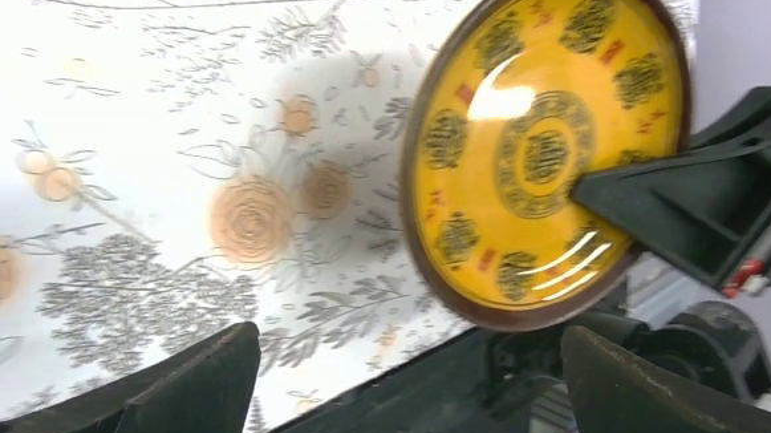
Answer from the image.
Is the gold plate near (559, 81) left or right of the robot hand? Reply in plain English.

Going by the photo, right.

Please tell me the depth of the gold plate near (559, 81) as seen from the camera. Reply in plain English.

It's about 213 mm away.

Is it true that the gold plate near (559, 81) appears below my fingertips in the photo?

No.

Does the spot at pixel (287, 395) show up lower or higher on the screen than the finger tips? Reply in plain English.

In the image, the spot at pixel (287, 395) appears lower than the finger tips.

